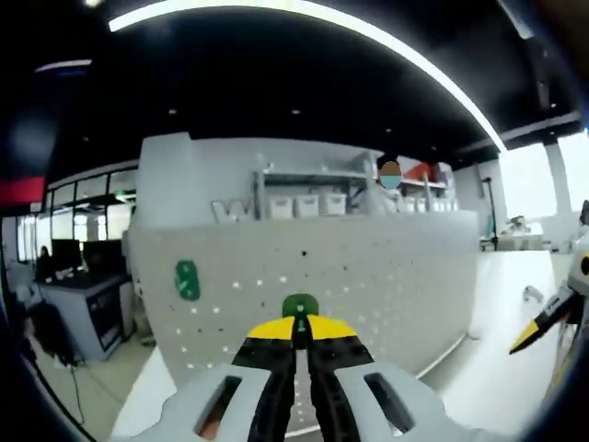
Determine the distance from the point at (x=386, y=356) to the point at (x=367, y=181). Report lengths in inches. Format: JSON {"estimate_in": 101.3}
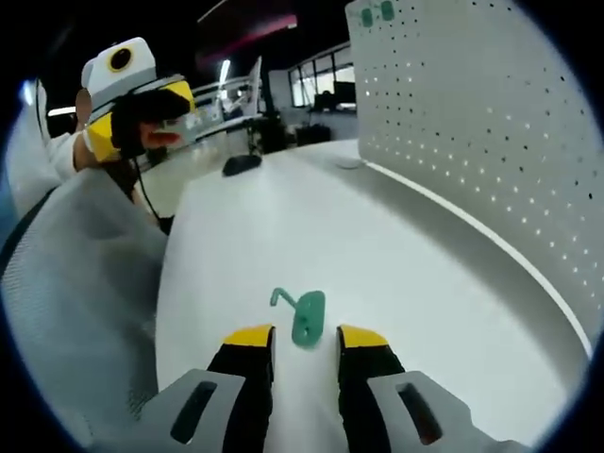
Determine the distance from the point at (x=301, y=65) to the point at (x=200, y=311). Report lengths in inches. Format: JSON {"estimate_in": 227.2}
